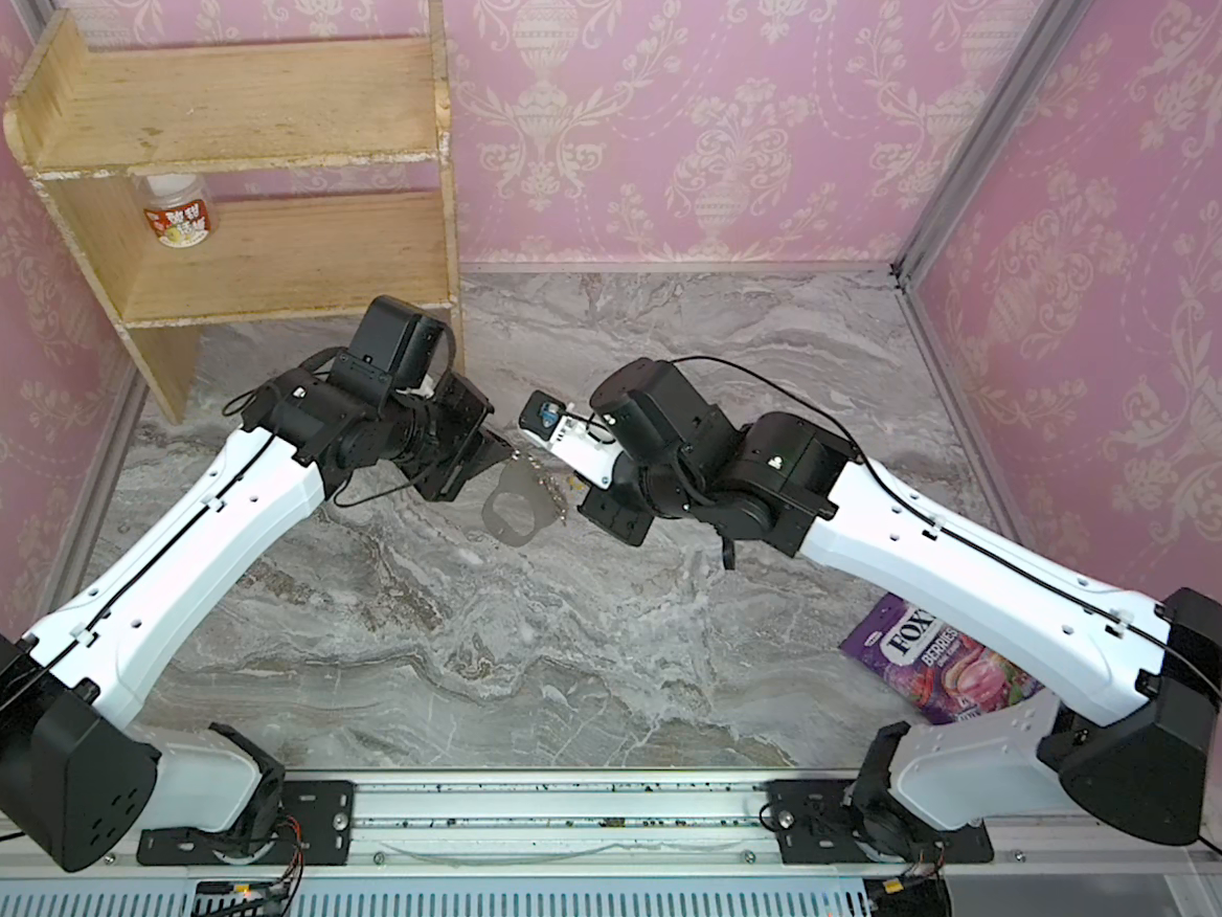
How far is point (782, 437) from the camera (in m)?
0.513
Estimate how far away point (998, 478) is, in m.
1.047
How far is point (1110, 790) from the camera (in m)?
0.440
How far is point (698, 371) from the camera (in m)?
1.109
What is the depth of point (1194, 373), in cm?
77.0
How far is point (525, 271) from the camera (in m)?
1.245
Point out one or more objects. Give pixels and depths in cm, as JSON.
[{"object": "wooden two-tier shelf", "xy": [264, 181], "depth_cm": 115.7}]
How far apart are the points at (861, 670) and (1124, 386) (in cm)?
41.9
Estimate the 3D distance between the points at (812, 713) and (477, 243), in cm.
78.4
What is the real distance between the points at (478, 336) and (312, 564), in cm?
40.4
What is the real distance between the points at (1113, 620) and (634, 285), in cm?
84.4
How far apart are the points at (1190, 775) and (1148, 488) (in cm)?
55.2
